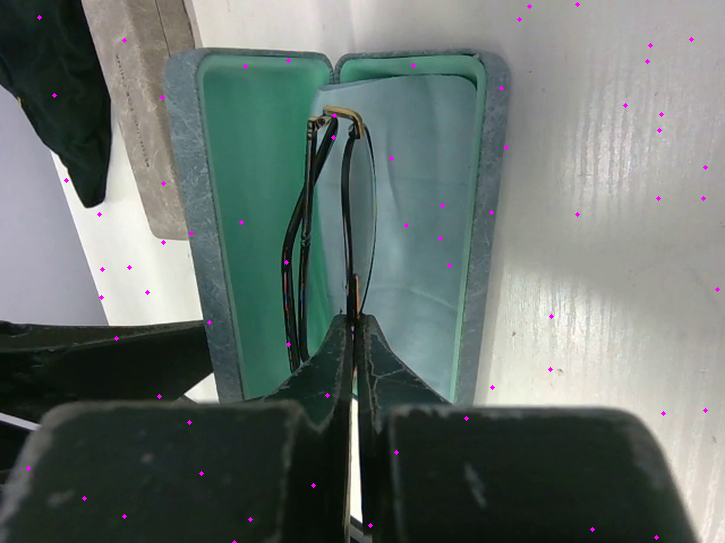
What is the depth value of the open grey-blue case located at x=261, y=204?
15.5 centimetres.
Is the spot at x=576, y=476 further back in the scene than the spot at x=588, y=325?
No.
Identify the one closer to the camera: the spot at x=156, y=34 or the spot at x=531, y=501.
The spot at x=531, y=501.
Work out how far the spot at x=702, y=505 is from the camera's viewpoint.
13.9 centimetres.
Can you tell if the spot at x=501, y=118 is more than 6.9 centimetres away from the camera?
Yes.
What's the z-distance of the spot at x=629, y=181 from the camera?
12.5 centimetres.
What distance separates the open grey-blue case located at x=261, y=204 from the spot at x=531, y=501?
14.0 centimetres.
